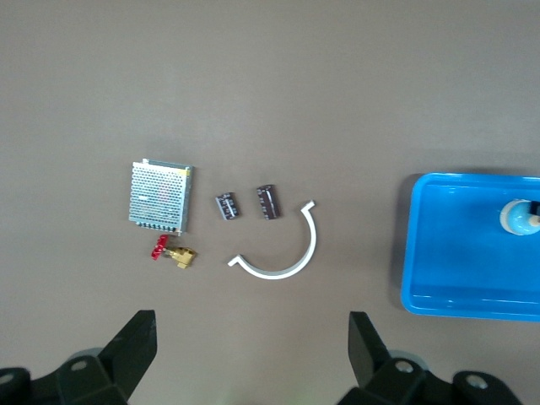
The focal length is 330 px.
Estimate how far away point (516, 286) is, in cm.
61.4
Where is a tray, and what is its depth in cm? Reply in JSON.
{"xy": [469, 269], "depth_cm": 61.7}
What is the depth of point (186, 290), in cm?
65.8
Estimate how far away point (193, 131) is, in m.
0.610
